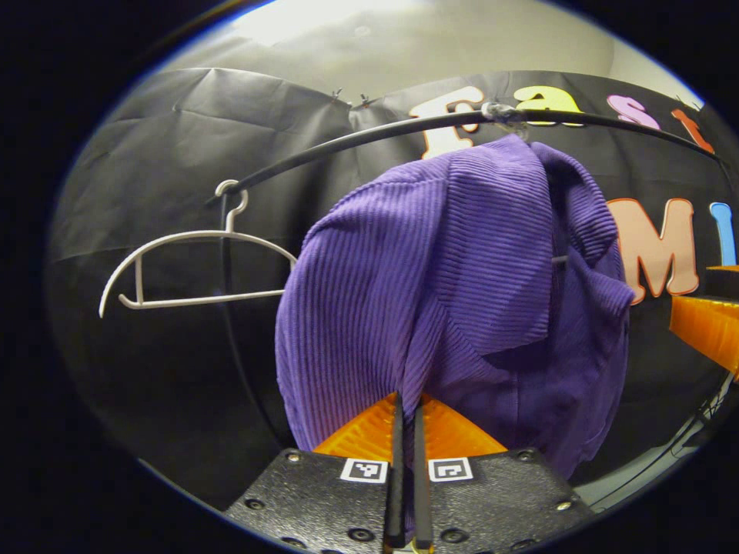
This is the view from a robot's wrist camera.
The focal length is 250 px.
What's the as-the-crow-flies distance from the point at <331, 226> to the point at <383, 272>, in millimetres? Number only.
40
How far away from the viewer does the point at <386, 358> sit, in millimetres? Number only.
129
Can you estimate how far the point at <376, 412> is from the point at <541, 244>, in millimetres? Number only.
141
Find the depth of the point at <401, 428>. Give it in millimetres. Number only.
92
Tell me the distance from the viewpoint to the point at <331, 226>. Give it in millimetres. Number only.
129
